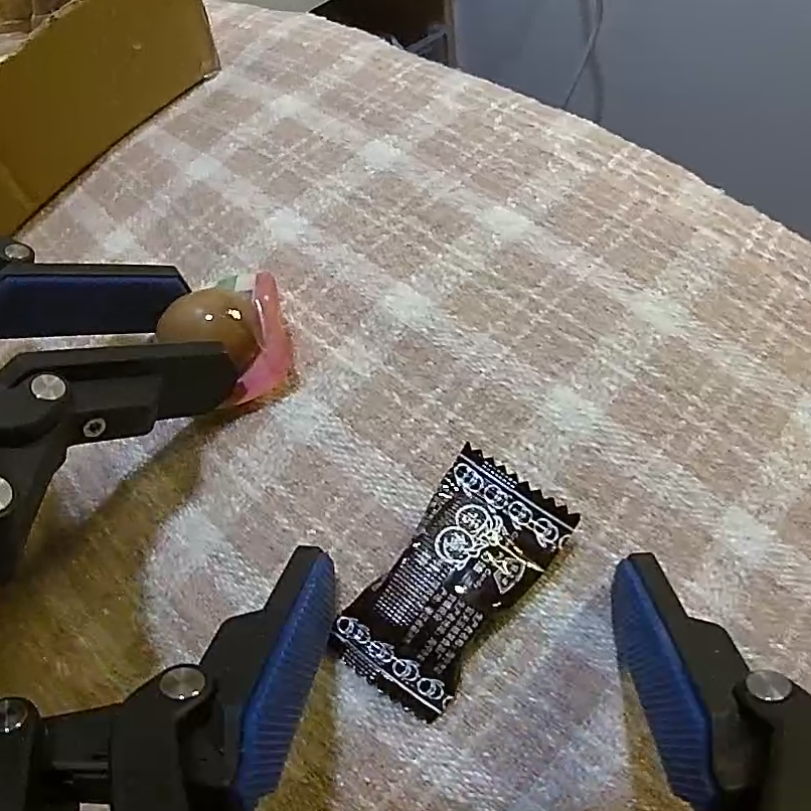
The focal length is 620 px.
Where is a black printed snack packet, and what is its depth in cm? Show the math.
Pixel: (458, 588)
Edge pixels: (376, 684), (525, 481)
Span in pixels = √((525 − 376)² + (684 − 481)²) = 252 px
Physical span ≈ 5.1 cm
Distance = focal length × physical span ÷ span in pixels = 620 × 5.1 ÷ 252 = 12.5 cm
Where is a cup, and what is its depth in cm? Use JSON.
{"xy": [201, 319], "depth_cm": 13.7}
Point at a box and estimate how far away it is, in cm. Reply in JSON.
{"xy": [80, 62], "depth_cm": 16.0}
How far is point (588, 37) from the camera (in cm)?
56.8
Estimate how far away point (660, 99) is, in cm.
57.0
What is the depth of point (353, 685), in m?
0.12
